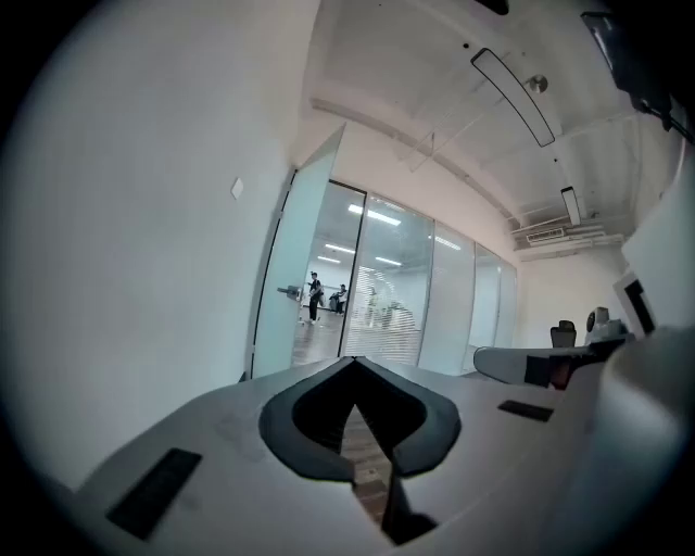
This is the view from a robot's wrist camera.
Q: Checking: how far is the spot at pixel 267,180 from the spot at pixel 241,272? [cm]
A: roughly 70.3 cm
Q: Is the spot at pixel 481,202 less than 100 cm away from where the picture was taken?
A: no
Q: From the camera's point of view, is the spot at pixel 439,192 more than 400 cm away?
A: no
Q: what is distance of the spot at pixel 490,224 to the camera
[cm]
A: roughly 268.2 cm
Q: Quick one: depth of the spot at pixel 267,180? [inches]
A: roughly 41.5 in
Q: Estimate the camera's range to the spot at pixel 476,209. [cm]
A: roughly 254.1 cm
